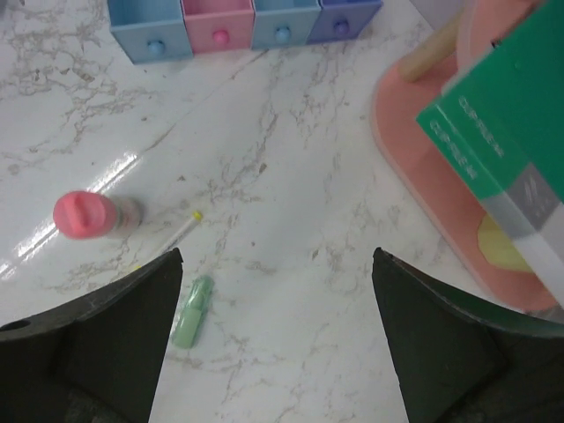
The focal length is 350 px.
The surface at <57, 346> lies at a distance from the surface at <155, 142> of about 38 centimetres.
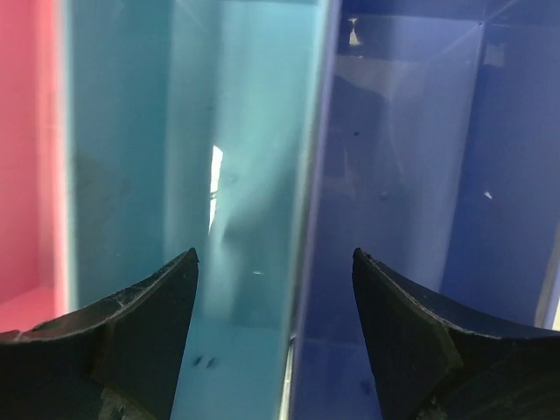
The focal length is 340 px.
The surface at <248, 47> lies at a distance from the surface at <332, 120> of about 5 centimetres.
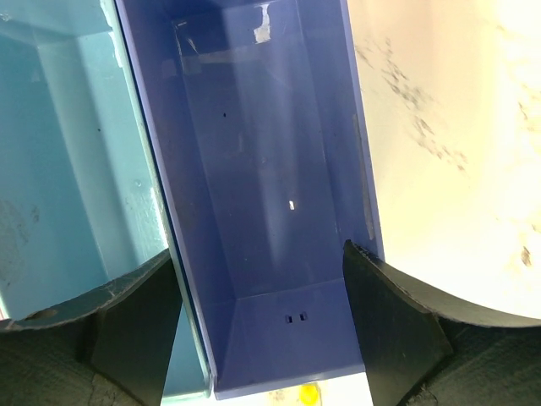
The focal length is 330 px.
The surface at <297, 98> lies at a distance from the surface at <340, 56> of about 6 centimetres.
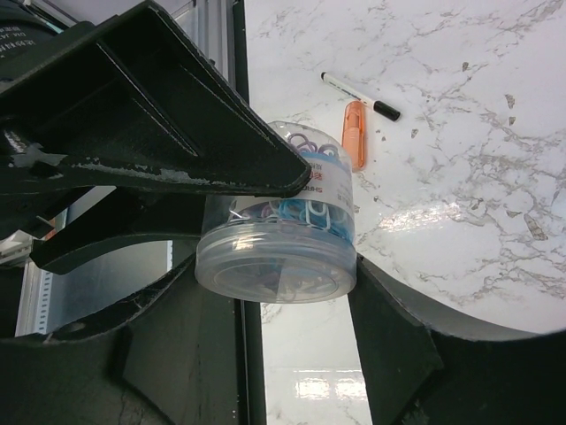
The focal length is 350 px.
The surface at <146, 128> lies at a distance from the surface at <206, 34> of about 57 centimetres.
